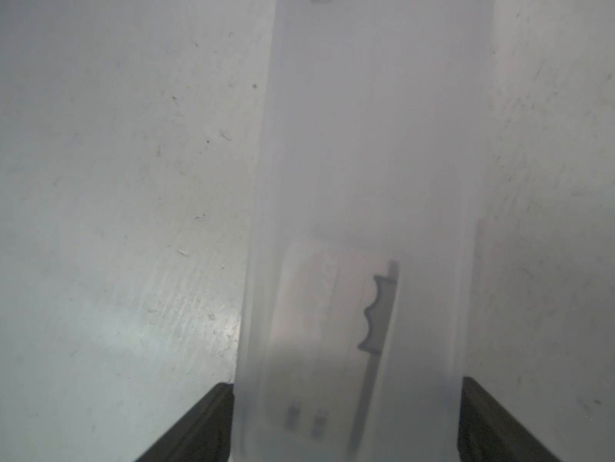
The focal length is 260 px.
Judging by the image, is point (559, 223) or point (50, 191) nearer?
point (559, 223)

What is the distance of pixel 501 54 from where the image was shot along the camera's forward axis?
0.101 meters

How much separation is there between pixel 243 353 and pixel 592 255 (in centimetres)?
13.7

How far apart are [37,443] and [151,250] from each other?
89 millimetres

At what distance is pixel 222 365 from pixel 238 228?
52 mm

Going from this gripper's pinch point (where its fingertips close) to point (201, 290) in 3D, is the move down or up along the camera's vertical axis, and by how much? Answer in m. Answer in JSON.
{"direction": "up", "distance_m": 0.030}

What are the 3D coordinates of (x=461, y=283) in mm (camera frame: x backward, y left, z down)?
(-96, -59, 19)

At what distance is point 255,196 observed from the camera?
108 mm

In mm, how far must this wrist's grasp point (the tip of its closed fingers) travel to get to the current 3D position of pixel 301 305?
29

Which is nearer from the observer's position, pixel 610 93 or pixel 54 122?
pixel 610 93

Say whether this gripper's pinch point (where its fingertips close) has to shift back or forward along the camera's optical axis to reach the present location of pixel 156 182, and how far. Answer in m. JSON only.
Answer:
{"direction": "forward", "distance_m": 0.020}

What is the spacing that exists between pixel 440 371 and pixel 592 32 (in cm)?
13.5

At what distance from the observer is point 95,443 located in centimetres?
10.8

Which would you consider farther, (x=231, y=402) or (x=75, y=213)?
(x=75, y=213)

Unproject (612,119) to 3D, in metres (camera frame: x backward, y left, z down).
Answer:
(-0.095, -0.116, -0.040)

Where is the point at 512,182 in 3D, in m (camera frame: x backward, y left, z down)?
(-0.098, -0.080, -0.017)

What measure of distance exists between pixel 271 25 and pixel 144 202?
0.088 meters

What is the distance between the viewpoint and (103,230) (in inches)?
4.46

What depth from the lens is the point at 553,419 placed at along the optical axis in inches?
3.50

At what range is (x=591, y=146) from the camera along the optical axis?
0.095 meters

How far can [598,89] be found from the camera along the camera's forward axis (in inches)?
3.79

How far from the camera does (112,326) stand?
0.110 meters

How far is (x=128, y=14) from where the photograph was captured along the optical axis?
0.390ft

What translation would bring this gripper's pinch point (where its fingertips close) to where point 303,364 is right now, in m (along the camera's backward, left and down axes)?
(-0.007, 0.010, -0.004)

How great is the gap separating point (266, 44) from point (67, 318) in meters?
0.138
